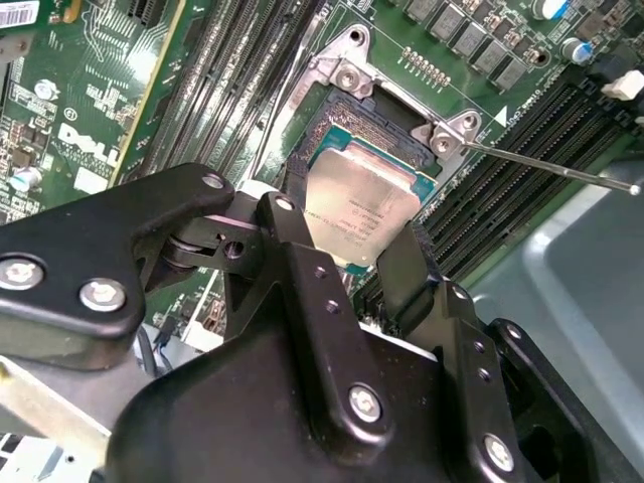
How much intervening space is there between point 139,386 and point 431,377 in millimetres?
58

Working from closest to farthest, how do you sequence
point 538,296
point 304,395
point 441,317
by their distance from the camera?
point 304,395, point 441,317, point 538,296

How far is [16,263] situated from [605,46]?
186mm

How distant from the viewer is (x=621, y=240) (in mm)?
154

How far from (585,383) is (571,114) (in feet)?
0.329

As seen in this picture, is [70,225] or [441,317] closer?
[70,225]

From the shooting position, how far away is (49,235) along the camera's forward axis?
0.215 ft

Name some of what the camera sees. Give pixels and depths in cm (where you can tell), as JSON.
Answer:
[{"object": "socket", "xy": [331, 125]}, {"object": "cpu", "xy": [362, 206], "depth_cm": 14.7}]

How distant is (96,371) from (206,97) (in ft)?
0.398

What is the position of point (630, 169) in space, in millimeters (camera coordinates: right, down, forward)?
(129, -29, 164)

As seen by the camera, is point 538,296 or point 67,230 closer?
point 67,230

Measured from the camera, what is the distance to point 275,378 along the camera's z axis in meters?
0.066

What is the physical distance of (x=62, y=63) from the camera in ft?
0.500

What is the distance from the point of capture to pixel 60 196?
18.6 cm

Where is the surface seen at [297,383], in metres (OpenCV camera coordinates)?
(-0.004, 0.024, 0.067)

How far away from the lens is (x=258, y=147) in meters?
0.167

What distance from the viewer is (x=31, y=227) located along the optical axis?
6.5cm

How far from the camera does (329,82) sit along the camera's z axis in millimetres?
151
